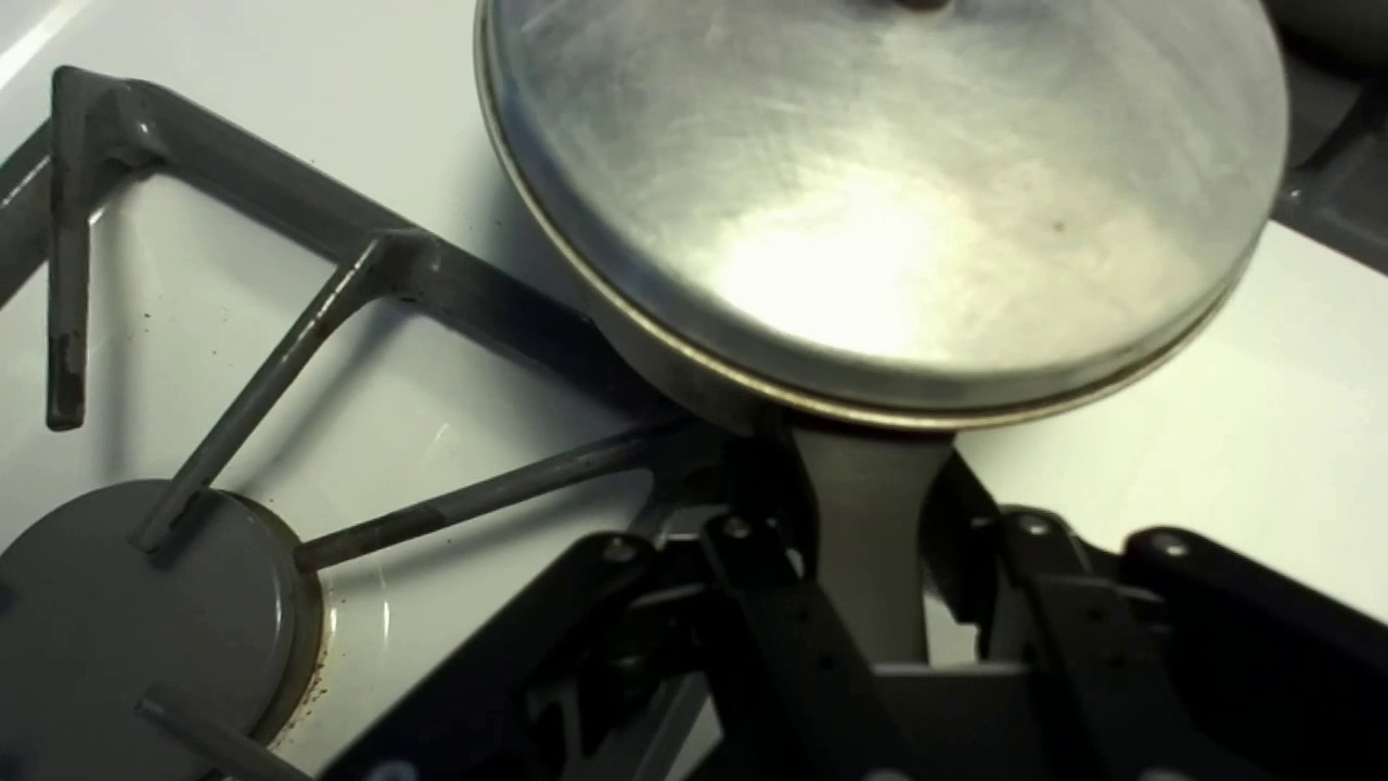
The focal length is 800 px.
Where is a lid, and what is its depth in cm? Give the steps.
Pixel: (917, 204)
Edges: (538, 212), (1268, 212)
Apparent size = 1268 − 538 = 730 px
True size ≈ 13.4 cm
Depth = focal length × true size ÷ apparent size = 800 × 13.4 ÷ 730 = 14.7 cm
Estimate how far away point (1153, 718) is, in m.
0.077
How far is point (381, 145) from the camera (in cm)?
24.8
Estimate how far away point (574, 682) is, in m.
0.098
